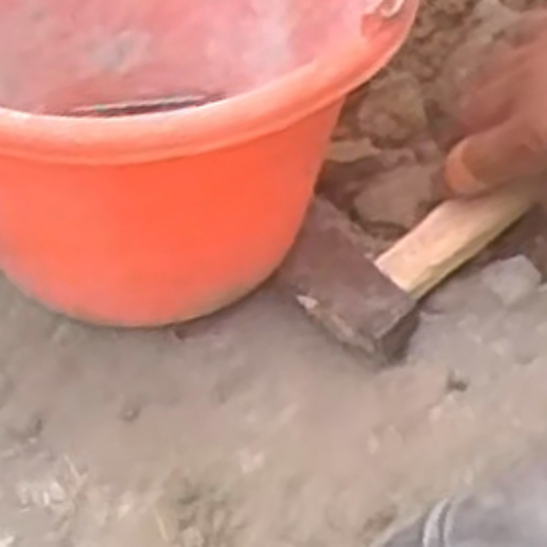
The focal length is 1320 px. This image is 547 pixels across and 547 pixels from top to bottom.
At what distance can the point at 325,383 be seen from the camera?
625 millimetres

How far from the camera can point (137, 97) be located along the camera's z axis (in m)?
0.71

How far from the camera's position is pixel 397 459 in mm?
596

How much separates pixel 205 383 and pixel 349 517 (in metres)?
0.10

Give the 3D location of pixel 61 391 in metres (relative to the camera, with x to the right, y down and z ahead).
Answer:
(-0.099, 0.055, 0.619)

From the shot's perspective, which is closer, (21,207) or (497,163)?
(21,207)

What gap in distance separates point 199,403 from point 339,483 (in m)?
0.08

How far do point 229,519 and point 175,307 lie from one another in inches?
4.05

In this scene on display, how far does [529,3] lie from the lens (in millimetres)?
732

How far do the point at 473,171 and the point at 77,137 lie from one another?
223mm

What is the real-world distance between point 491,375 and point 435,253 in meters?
0.06

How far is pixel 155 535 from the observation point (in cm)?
57.7

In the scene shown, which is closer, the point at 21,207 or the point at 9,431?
the point at 21,207

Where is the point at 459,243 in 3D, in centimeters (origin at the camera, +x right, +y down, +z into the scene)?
(9.0, -1.5, 64.1)

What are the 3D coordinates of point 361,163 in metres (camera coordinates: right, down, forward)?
(0.047, -0.058, 0.698)

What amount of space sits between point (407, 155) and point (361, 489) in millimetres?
196

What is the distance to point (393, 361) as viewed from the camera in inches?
24.69

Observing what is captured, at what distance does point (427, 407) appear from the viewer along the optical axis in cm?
61.4

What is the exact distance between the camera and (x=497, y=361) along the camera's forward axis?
629 millimetres

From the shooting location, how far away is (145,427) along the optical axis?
2.018ft
